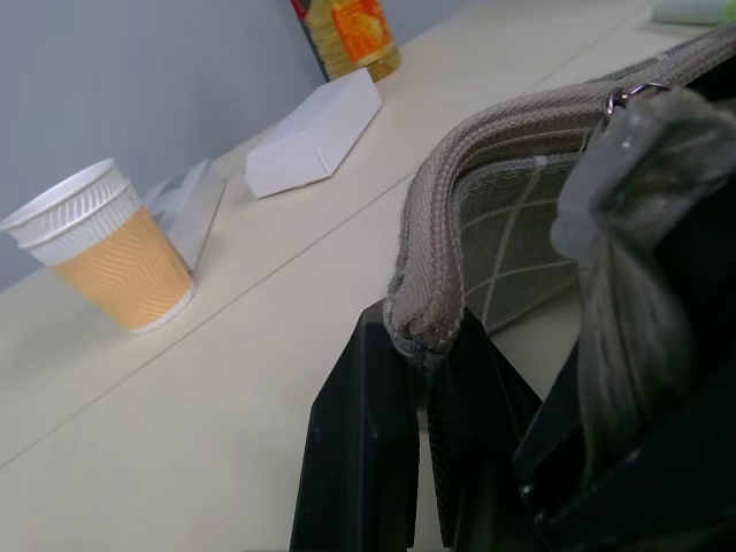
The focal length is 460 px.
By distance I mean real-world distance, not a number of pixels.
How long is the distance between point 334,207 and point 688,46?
268 millimetres

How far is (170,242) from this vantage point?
1.138ft

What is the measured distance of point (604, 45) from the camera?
13.93 inches

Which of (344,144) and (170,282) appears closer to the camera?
(170,282)

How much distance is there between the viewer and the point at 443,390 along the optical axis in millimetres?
66

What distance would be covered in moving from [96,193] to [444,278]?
270mm

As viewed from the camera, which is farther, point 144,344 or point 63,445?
point 144,344

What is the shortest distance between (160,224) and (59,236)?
105mm

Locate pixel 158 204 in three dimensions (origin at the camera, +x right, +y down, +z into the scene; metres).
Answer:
(-0.193, -0.066, 0.418)

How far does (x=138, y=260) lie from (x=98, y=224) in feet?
0.11

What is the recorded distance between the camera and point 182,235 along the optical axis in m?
0.36

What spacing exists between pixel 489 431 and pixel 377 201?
26.2cm

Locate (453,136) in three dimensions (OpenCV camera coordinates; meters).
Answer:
(0.014, -0.023, 0.076)

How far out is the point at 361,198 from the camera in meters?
0.33

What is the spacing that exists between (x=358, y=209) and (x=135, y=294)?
0.16 metres

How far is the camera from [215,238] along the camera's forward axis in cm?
39.1

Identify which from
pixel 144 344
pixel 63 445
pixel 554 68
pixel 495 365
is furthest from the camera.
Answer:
pixel 554 68

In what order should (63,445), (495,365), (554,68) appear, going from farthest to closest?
(554,68)
(63,445)
(495,365)

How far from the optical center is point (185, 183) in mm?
437

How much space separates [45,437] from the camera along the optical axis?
253 millimetres

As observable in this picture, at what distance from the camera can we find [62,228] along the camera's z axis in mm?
263

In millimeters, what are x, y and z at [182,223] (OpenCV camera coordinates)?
(-152, -43, 372)
